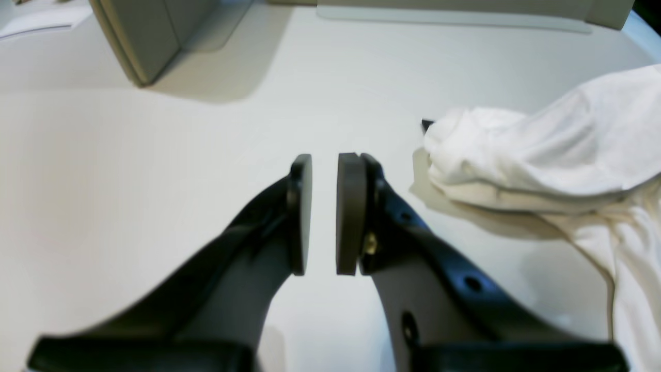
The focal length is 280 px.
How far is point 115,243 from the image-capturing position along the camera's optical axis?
0.251m

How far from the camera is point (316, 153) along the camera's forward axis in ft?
1.023

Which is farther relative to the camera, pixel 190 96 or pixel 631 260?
pixel 190 96

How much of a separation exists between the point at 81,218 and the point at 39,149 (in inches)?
5.53

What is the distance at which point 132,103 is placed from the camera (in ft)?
1.224

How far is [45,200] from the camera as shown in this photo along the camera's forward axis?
28.0 centimetres

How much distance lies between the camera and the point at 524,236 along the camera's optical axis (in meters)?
0.258

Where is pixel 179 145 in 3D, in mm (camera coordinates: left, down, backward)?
(179, -50, -322)

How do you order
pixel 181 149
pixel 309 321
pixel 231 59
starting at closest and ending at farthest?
pixel 309 321 → pixel 181 149 → pixel 231 59

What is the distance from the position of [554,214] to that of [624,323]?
0.308ft

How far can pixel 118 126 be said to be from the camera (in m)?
0.345

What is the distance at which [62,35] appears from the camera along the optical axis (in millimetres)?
501

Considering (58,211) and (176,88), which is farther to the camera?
(176,88)

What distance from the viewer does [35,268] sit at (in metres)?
0.237

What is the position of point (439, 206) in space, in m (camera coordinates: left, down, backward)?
(-0.102, 0.017, -0.276)

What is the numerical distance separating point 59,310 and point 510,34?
73.0 centimetres

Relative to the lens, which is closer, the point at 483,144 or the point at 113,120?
the point at 483,144

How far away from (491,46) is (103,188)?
60.5 cm

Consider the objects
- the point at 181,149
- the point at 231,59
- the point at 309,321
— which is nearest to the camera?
the point at 309,321

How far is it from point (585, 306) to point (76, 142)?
0.538m

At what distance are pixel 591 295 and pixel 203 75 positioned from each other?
511mm

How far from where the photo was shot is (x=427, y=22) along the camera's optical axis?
1.779ft

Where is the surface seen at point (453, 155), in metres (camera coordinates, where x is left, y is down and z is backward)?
(-0.106, -0.031, -0.253)
